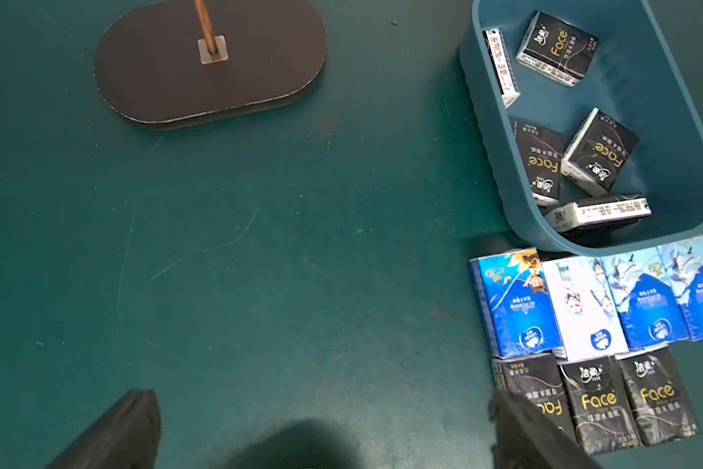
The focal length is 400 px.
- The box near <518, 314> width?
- About 0.055 meters
